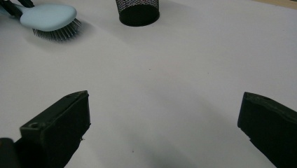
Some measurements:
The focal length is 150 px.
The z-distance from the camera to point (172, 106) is 17 centimeters.
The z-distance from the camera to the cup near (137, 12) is 28 centimeters.
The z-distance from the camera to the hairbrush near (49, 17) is 26 centimeters.
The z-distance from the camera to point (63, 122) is 6 centimeters.
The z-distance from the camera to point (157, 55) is 23 centimeters.
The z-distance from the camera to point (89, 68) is 23 centimeters.
